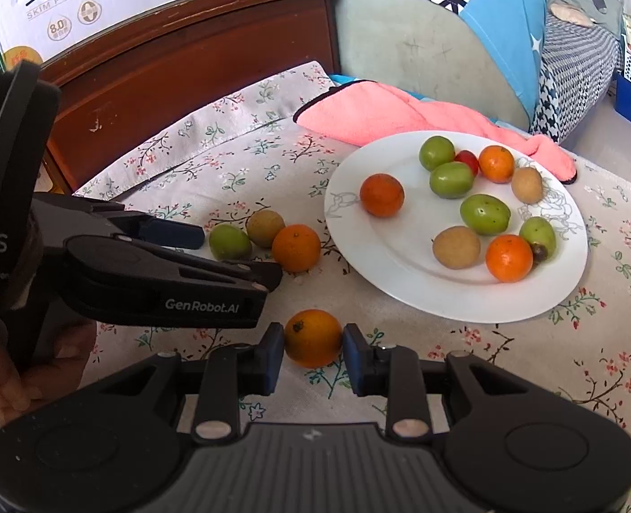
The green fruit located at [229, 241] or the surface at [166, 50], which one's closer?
green fruit located at [229, 241]
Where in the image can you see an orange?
[296, 246]
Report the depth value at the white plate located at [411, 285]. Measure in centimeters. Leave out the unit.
18.7
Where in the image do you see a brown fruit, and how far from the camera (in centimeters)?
[266, 228], 22.7 cm
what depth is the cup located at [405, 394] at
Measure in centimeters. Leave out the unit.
No cup visible
